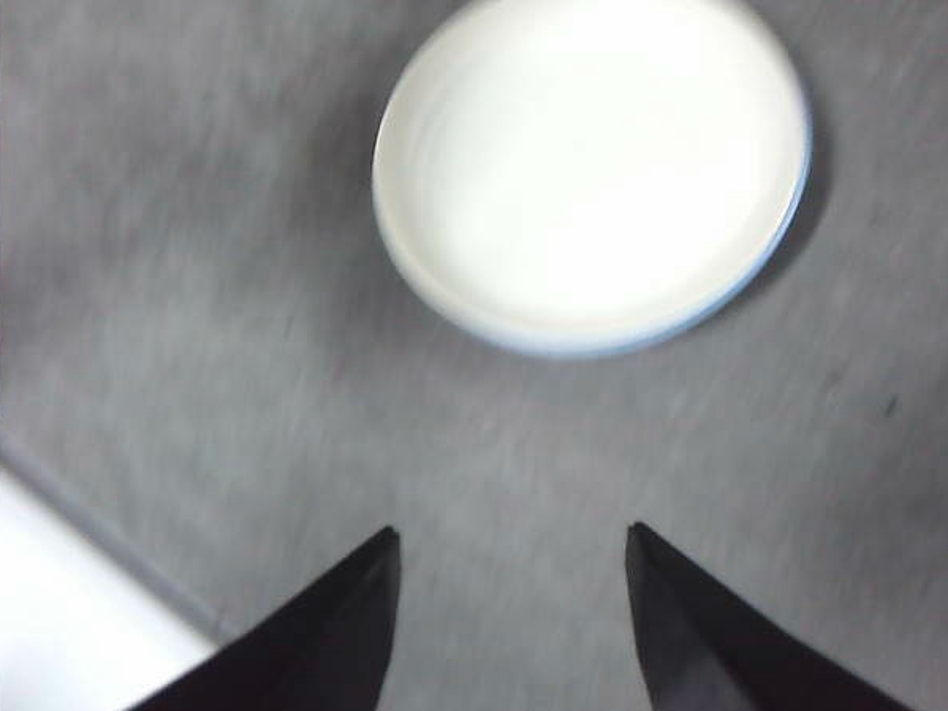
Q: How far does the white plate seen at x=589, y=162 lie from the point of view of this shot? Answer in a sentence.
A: The z-distance from the camera to the white plate seen at x=589, y=162 is 0.367 meters.
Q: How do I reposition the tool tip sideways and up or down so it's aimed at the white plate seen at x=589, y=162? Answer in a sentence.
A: The lateral and vertical move bringing the gripper in line with the white plate seen at x=589, y=162 is 0.041 meters right and 0.043 meters up.
